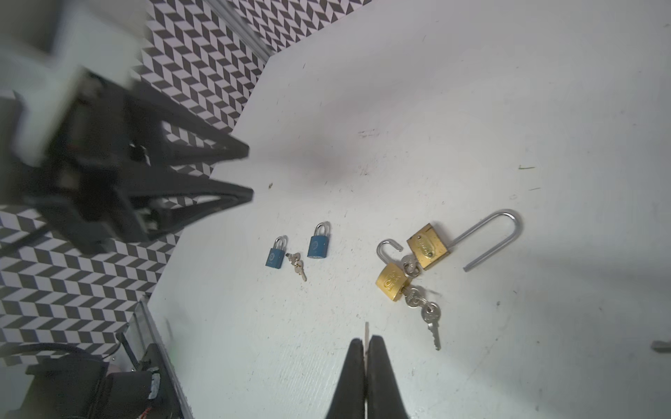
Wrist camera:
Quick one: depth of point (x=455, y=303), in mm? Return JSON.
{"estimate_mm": 180}
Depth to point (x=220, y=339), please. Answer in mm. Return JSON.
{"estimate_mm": 330}
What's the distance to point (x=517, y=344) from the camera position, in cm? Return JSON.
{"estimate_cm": 15.1}
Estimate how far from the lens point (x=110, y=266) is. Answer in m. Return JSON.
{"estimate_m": 0.551}
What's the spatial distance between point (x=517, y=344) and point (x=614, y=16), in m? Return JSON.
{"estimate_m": 0.261}
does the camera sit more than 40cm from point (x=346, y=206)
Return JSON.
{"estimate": false}
